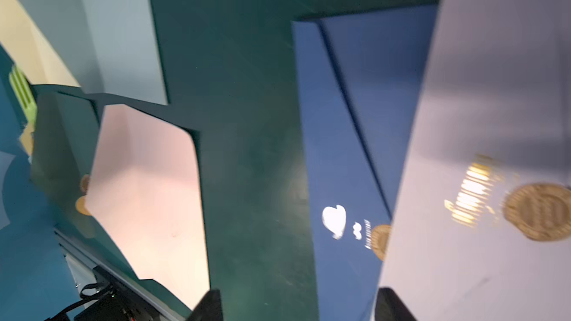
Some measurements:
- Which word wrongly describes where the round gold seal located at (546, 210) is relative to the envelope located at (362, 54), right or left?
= left
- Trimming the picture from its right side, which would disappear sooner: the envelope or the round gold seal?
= the round gold seal
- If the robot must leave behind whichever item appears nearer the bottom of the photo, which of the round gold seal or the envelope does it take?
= the envelope
